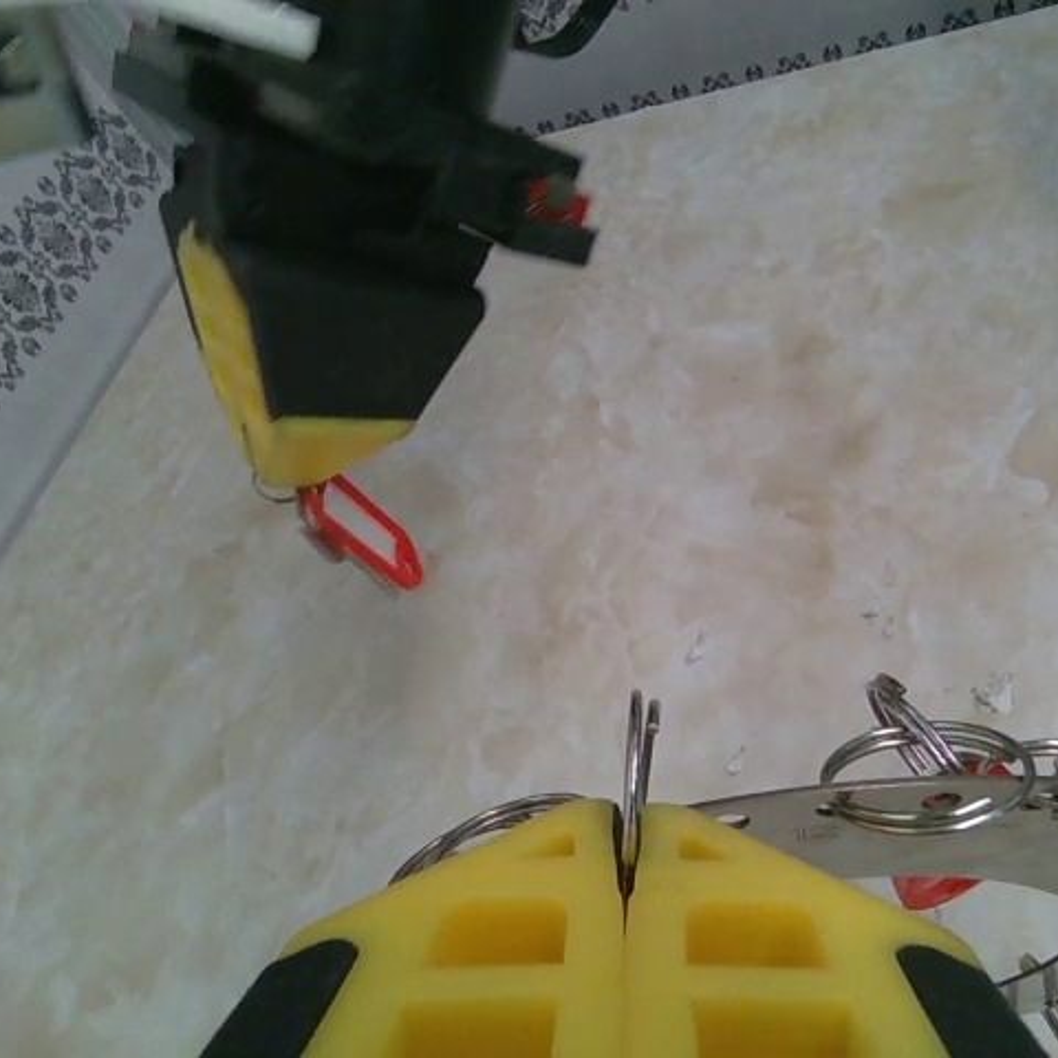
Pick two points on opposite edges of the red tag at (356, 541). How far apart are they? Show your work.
Physical size ~ 1.7 cm
Edges: (342, 558), (383, 512)
Size in pixels = sqrt((383 - 342)**2 + (558 - 512)**2) = 62 px
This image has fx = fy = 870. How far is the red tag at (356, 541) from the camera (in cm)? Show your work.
Depth = focal length * physical size / size in pixels = 870 * 1.7 / 62 = 23.9 cm
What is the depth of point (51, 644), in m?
0.504
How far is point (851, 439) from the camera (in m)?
0.394
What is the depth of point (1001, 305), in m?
0.408
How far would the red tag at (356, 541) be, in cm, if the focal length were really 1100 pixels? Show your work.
Depth = focal length * physical size / size in pixels = 1100 * 1.7 / 62 = 30.2 cm
